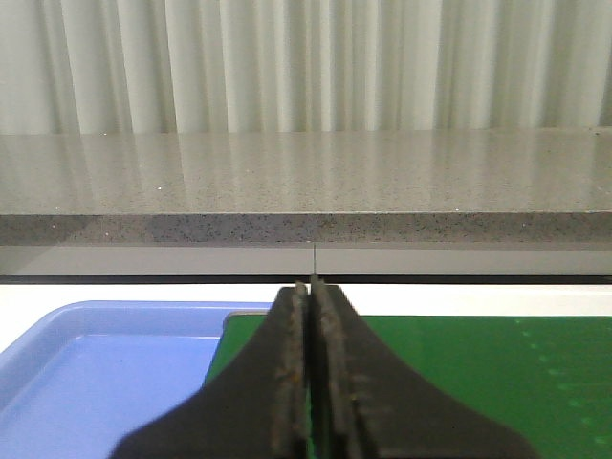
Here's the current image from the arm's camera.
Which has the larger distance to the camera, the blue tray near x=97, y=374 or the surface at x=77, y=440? The blue tray near x=97, y=374 is deeper.
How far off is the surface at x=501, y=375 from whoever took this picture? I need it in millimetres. 322 mm or so.
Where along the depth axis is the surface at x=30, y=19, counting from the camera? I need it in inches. I'd say 41.4 in.
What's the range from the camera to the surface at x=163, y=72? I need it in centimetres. About 108.8 cm.
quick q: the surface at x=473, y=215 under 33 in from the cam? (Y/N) Y
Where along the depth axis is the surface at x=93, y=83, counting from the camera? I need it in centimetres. The surface at x=93, y=83 sits about 110.0 cm away.
